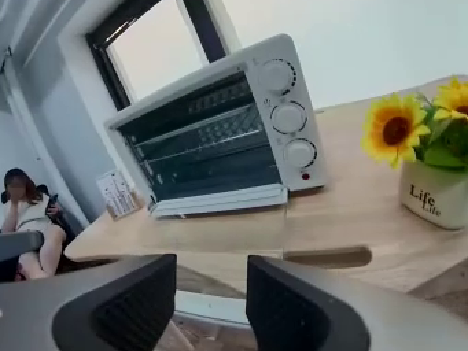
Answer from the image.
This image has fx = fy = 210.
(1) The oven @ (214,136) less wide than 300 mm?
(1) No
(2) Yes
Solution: 2
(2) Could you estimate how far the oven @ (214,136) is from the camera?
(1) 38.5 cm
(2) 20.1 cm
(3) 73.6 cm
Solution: 1
